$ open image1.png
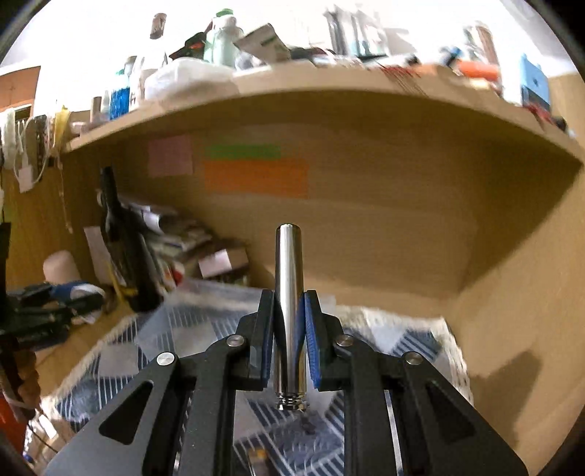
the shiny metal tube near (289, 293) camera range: 112 millimetres
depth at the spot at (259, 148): 356 millimetres
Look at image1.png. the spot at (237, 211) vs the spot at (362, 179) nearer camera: The spot at (362, 179)
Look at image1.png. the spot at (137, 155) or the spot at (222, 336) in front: The spot at (222, 336)
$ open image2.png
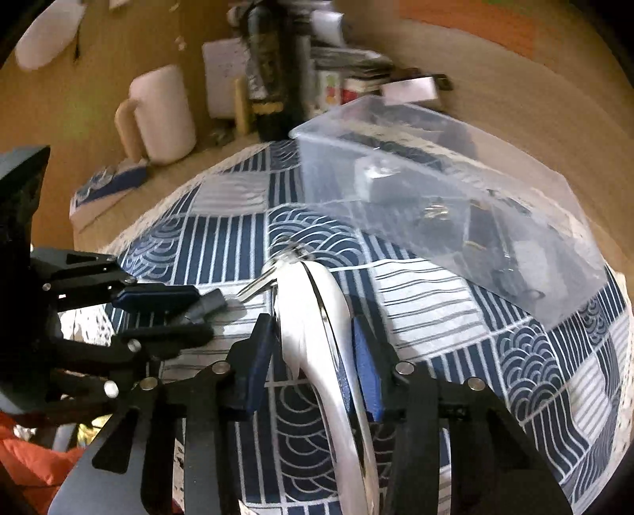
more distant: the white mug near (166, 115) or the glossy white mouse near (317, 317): The white mug
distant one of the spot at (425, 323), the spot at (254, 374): The spot at (425, 323)
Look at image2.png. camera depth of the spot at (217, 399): 62 millimetres
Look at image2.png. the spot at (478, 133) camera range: 189 millimetres
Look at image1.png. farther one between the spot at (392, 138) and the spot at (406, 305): The spot at (406, 305)
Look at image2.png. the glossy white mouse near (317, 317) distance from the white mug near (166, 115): 342 millimetres
